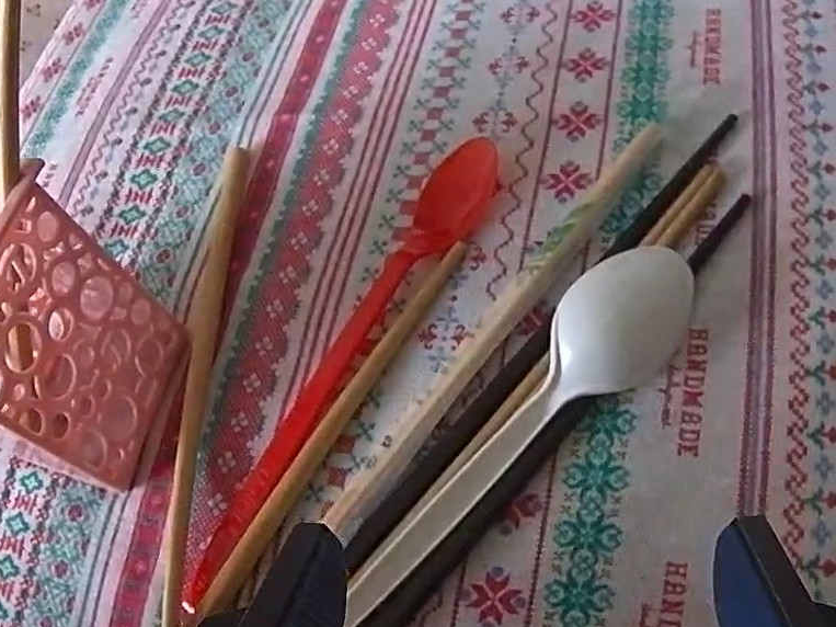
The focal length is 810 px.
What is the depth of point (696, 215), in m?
0.26
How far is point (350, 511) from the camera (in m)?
0.23
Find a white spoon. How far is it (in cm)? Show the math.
Location: (623, 314)
Edge pixels: (373, 611), (678, 254)
Size in the image = √((678 − 373)² + (611 − 254)²) = 470 px
Real size ≈ 14.1 cm
Distance from the camera = focal length × real size / size in the image = 810 × 14.1 / 470 = 24.3 cm
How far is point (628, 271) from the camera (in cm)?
24.0
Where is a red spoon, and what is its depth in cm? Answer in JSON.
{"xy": [459, 190], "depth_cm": 28.2}
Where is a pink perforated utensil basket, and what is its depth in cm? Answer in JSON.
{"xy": [45, 343], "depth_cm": 21.8}
